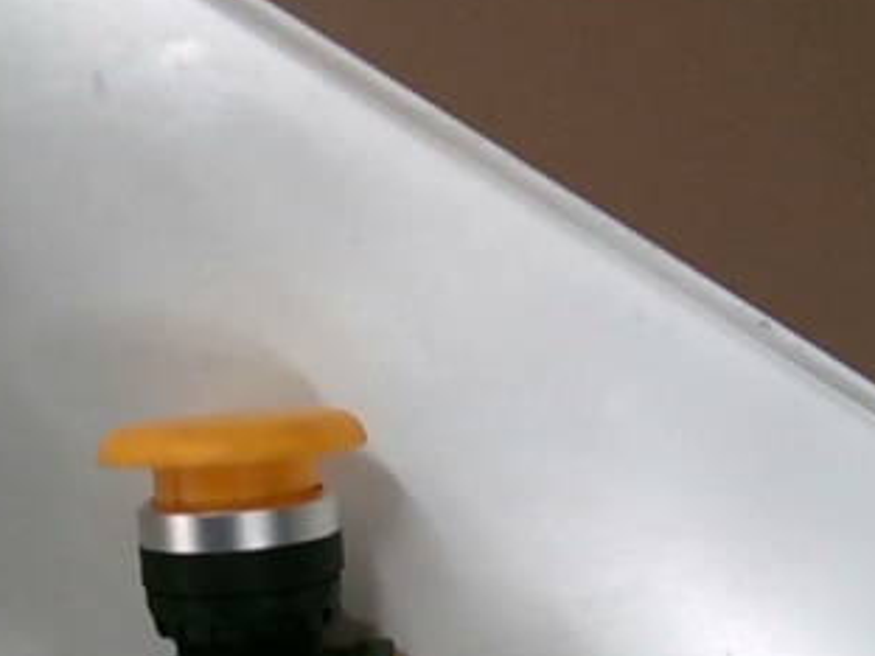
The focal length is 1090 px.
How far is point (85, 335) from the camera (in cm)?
17.8
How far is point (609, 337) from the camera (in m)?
0.170
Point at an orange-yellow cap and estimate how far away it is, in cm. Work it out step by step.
Position in the image: (220, 463)
Edges: (229, 416), (238, 509)
Size in the image = sqrt((238 - 229)^2 + (509 - 416)^2) = 93 px
Actual size: about 1.3 cm
Distance = focal length * actual size / size in the image = 1090 * 1.3 / 93 = 15.2 cm
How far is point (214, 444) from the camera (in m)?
0.144
